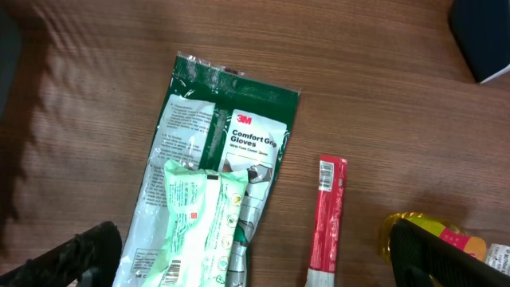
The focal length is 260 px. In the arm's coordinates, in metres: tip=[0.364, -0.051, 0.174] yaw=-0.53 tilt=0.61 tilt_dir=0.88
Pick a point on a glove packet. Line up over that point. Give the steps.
Glove packet: pixel (240, 143)
Spot straight below the gripper: (237, 202)
Offset right in the image ≈ 0.003 m
Offset up in the image ≈ 0.058 m
Image right, in the arm's axes = (cos(yaw), sin(yaw)) = (cos(-0.53), sin(-0.53)) = (0.863, -0.506)
Image up, in the arm's axes = (-sin(yaw), cos(yaw)) = (0.506, 0.863)
Move = offset right × image right + offset up × image up = 0.003 × (0.863, -0.506) + 0.058 × (0.506, 0.863) = (0.032, 0.049) m
Goal = tip + move = (0.364, -0.051) + (0.032, 0.049) = (0.396, -0.002) m
Length of the move = √(0.032² + 0.049²) = 0.059 m
Already lined up (within 0.02 m)? 0.059 ≥ 0.02, so no
